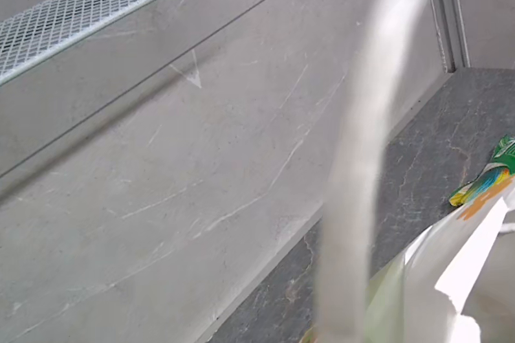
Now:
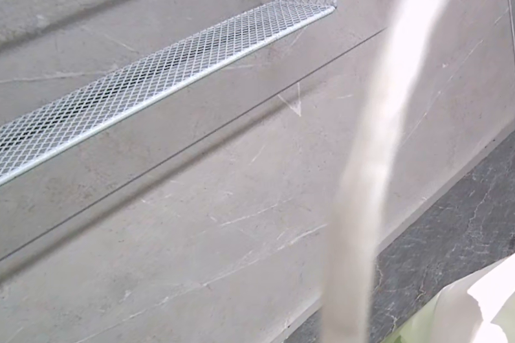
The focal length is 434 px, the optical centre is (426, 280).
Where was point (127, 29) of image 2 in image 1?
out of view
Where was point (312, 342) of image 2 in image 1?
[244, 332]
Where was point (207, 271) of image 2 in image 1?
[113, 270]
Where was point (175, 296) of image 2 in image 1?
[78, 301]
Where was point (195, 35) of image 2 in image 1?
out of view
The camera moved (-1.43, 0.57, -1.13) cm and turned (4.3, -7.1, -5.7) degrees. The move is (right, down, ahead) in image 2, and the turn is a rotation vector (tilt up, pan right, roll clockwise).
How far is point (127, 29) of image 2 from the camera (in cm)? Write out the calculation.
Same point in image 1: out of view, so can't triangulate
Depth ≈ 37.8 cm
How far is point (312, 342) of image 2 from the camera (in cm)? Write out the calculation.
Same point in image 1: (244, 332)
Lens distortion: small
Without the rotation = (244, 332) rotated by (-4.3, 7.1, 5.7) degrees = (297, 347)
Parallax in x = 297 - 312 = -15 px
Pixels from centre = 297 - 426 = -129 px
Depth = (focal length * move right - pixels from centre * move ahead) / parallax = (434 * (-1.43) - (-129) * (-1.13)) / (-15) = (-620.62 - 145.77) / (-15) = -766.39 / (-15) = 51.1 cm
